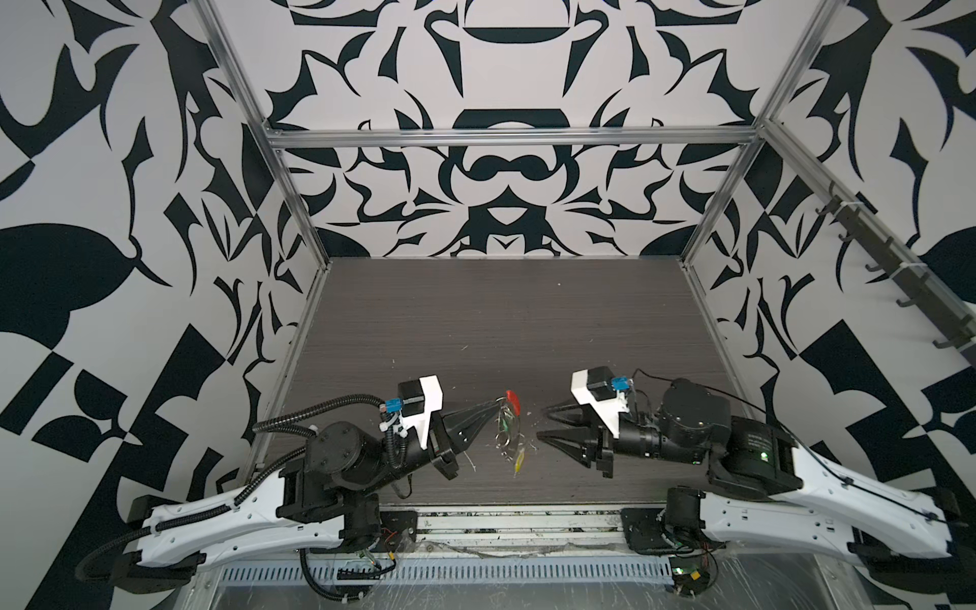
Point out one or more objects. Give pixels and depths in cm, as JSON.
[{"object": "white slotted cable duct", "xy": [630, 568], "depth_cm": 71.6}, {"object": "green circuit board", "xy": [690, 575], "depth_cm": 71.1}, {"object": "aluminium front rail", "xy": [473, 529], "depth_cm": 75.9}]
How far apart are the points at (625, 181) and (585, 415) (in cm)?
75.9
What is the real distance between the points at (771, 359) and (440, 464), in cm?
86.1
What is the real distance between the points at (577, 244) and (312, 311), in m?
0.845
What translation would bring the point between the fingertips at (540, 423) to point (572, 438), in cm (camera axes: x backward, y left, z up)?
5.4, -3.4, -0.2
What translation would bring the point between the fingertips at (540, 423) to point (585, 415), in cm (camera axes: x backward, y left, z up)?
0.4, -6.3, 1.3
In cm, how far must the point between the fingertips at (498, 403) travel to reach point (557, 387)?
9.3
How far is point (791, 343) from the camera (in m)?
0.853
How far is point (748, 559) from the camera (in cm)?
72.0
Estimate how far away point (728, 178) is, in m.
1.037
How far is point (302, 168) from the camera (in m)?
1.042
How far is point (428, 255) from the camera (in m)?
1.266
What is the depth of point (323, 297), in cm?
119.4
